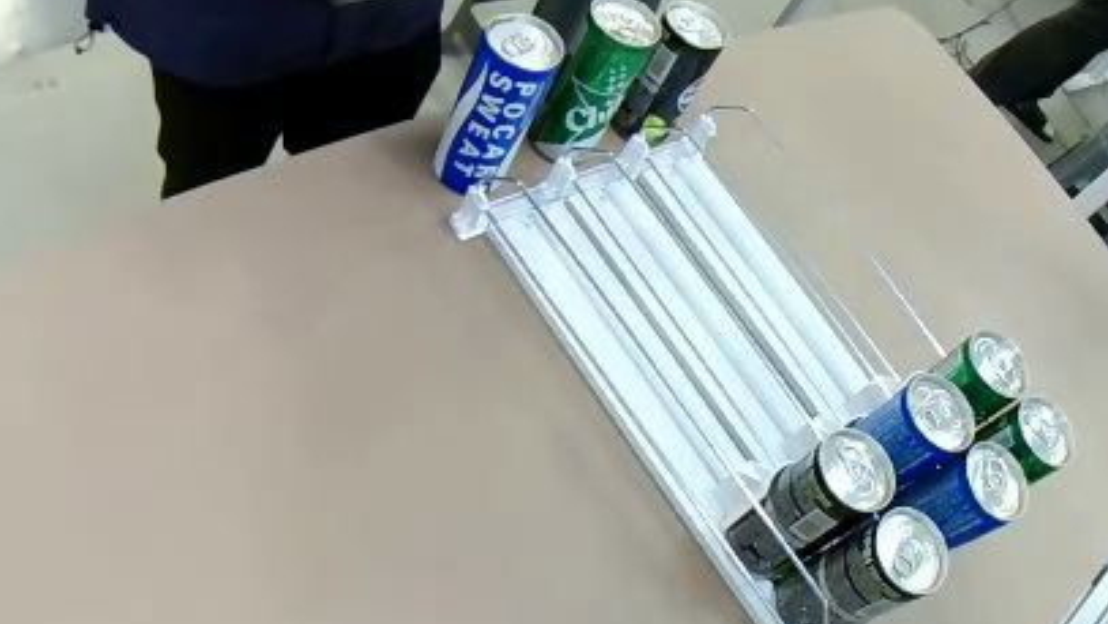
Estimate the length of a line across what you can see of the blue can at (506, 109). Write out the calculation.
Actual size ≈ 5.0 cm
Edge pixels: (463, 89), (532, 122)
Size in the image = √((532 − 463)² + (122 − 89)²) = 76 px
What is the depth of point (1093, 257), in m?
1.004
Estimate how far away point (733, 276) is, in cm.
73.7
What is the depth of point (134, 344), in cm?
53.2
